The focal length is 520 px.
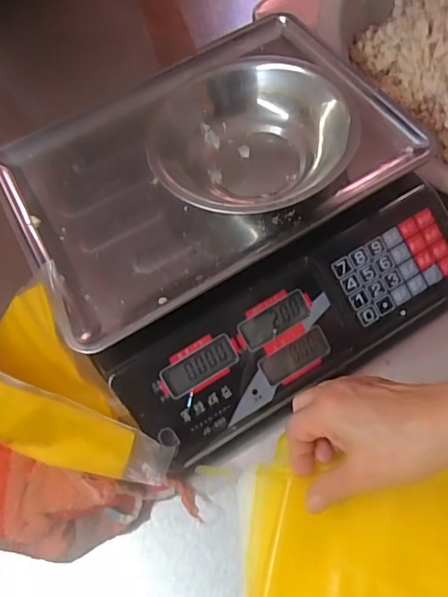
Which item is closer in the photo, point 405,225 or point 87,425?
point 87,425

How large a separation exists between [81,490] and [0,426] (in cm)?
7.6

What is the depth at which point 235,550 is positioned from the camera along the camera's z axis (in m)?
0.408

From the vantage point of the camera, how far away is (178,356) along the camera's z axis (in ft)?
1.321

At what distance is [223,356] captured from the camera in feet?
1.348

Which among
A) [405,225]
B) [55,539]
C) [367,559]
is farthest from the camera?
[405,225]

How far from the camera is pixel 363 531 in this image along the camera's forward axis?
36.5 centimetres

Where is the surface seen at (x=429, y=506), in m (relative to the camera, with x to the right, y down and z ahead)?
(0.143, 0.144, 0.362)

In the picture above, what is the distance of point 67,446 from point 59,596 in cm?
13.0

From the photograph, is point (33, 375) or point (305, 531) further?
point (33, 375)

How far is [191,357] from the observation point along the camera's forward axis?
1.335 ft

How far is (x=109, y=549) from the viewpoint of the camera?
16.70 inches

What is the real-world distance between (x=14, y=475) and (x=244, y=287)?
227mm

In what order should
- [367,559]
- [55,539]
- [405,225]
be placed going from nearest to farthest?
[367,559]
[55,539]
[405,225]

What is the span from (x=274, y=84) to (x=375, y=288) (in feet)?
0.651

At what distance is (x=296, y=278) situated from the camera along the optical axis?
41.5cm

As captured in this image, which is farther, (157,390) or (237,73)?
(237,73)

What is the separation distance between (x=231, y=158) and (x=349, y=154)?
0.098 m

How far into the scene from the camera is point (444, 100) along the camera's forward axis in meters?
0.602

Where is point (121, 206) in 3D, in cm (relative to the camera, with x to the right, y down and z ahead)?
(-8.7, -7.8, 43.8)

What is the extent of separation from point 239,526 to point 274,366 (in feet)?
0.423

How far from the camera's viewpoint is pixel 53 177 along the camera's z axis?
458 mm

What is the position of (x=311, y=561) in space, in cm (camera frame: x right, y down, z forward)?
(6.0, 18.1, 36.1)
